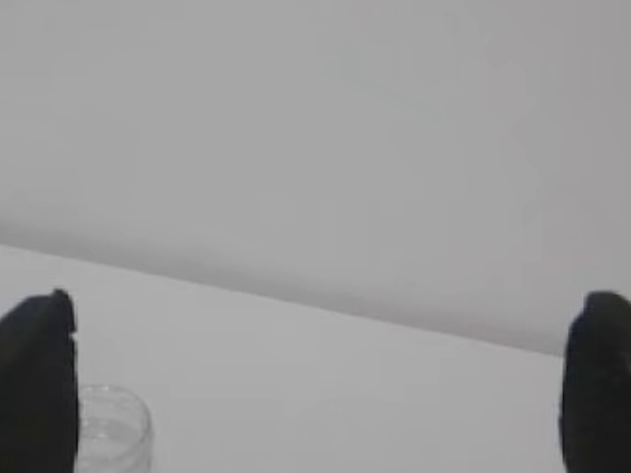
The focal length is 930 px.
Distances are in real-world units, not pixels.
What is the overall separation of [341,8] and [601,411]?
0.409 m

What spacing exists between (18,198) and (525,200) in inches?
12.36

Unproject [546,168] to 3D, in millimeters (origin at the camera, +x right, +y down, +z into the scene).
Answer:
(131, -39, 527)

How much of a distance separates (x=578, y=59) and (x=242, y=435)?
26.2 centimetres

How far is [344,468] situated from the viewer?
1.563 feet

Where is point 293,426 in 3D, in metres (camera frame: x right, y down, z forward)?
(-0.011, 0.097, 0.496)

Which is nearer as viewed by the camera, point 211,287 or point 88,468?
point 88,468

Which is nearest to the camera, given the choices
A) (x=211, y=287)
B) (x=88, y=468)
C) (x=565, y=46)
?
(x=88, y=468)

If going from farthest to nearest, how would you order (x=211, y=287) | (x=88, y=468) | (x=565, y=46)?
1. (x=211, y=287)
2. (x=565, y=46)
3. (x=88, y=468)

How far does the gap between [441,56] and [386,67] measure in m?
0.031

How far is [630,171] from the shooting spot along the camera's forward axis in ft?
1.708

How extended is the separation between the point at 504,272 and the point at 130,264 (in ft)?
0.779

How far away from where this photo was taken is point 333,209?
564 mm

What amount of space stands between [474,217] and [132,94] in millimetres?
214

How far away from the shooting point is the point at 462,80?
50.4cm

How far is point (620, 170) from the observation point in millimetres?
521

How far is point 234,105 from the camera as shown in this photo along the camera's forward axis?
534 millimetres

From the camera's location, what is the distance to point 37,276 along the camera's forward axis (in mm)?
571

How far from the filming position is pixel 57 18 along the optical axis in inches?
20.44

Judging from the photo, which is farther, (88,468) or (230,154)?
(230,154)

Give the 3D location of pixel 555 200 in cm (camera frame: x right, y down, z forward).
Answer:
(13.9, -2.1, 53.8)

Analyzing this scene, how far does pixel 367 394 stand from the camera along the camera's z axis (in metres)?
0.522
